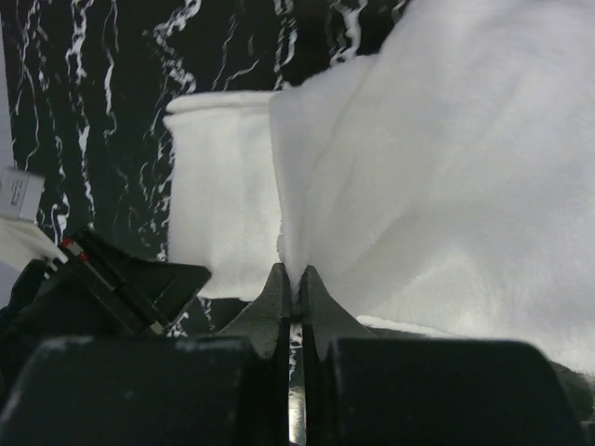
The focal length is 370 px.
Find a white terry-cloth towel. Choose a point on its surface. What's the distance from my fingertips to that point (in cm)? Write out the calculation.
Where the fingertips would meet: at (296, 274), depth: about 14.9 cm
White terry-cloth towel: at (224, 211), depth: about 35.6 cm
Ahead = object depth - fingertip depth = 35.6 - 14.9 = 20.7 cm
Right of the fingertips: about -7.3 cm
Down from the fingertips: about -3.5 cm
Straight-line distance = sqrt(ahead^2 + right^2 + down^2) = sqrt(20.7^2 + (-7.3)^2 + (-3.5)^2) = 22.2 cm
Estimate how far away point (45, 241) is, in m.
0.24
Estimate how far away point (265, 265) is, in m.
0.35
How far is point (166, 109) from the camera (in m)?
0.36
